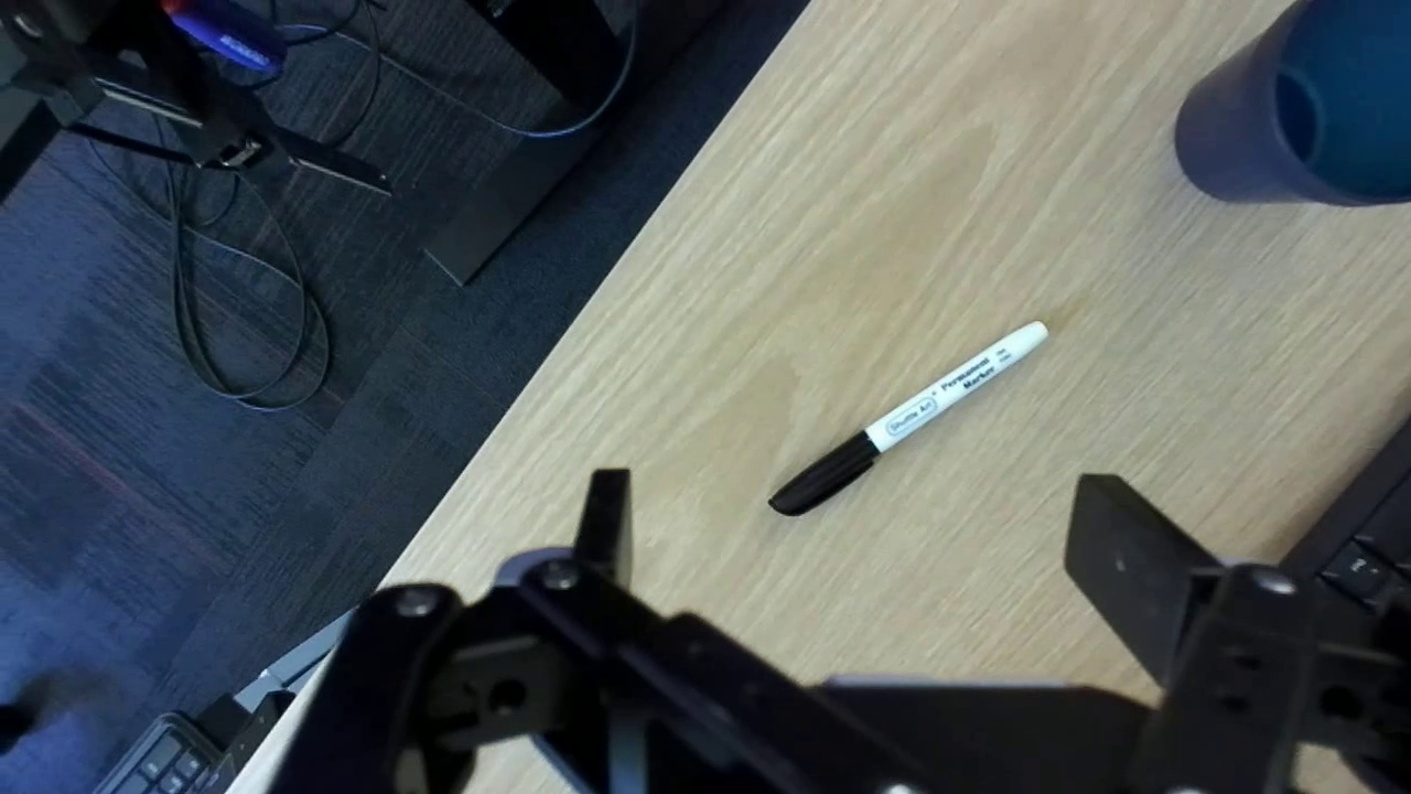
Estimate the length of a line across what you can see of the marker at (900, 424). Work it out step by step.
Physical size ≈ 14.0 cm
Edges: (777, 511), (1044, 325)
Size in pixels = √((1044 − 777)² + (511 − 325)²) = 325 px
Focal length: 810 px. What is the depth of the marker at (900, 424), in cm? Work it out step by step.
Distance from the camera = focal length × physical size ÷ size in pixels = 810 × 14.0 ÷ 325 = 34.9 cm
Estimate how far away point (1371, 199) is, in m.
0.26
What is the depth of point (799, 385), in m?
0.37
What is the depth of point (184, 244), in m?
1.18
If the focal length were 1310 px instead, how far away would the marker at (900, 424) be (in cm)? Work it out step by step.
Distance from the camera = focal length × physical size ÷ size in pixels = 1310 × 14.0 ÷ 325 = 56.4 cm
